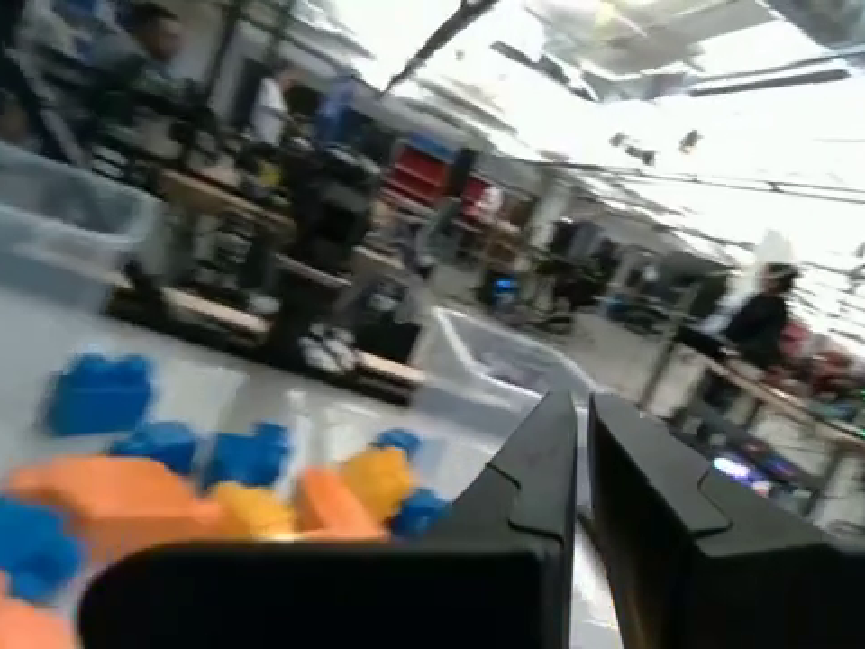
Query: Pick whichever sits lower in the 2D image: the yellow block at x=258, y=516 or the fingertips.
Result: In the 2D image, the yellow block at x=258, y=516 appears lower than the fingertips.
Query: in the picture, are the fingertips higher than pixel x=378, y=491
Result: Yes.
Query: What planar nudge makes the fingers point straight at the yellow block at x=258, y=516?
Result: Jog 18.6 centimeters to the left and 19.9 centimeters down.
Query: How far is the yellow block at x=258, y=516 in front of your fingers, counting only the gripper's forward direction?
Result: Still 22.1 centimeters.
